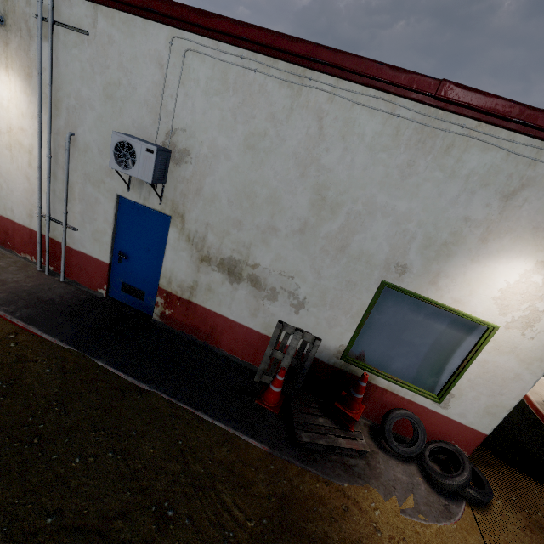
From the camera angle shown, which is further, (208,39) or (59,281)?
(59,281)

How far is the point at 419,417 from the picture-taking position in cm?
465

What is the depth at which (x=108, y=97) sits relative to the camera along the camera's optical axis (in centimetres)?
437

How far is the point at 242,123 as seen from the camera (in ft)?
13.0

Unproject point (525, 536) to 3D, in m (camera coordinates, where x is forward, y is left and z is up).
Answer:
(3.92, -3.66, -3.82)

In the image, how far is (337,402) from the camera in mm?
4504

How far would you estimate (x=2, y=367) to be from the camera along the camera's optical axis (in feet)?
12.2

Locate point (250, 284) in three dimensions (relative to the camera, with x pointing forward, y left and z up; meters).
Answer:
(4.72, 0.38, -0.21)

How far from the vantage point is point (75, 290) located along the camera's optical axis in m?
5.55

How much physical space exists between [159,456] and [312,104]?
4933mm

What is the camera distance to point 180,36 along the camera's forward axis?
3820 mm

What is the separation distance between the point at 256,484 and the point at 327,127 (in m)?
4.74

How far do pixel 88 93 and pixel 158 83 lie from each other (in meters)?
1.32

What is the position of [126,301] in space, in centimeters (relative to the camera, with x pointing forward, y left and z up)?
(564, 303, -61)

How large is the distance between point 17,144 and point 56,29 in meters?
2.16

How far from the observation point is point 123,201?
16.2 ft

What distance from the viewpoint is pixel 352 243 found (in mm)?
4078

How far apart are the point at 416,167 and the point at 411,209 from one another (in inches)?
21.1

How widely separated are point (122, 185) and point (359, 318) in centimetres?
465

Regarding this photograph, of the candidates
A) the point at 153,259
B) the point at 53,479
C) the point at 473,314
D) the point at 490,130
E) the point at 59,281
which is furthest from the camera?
the point at 59,281

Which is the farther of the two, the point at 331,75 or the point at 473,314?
the point at 473,314

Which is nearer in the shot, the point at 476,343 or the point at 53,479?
the point at 53,479

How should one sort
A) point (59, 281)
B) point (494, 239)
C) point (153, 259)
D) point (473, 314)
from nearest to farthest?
1. point (494, 239)
2. point (473, 314)
3. point (153, 259)
4. point (59, 281)
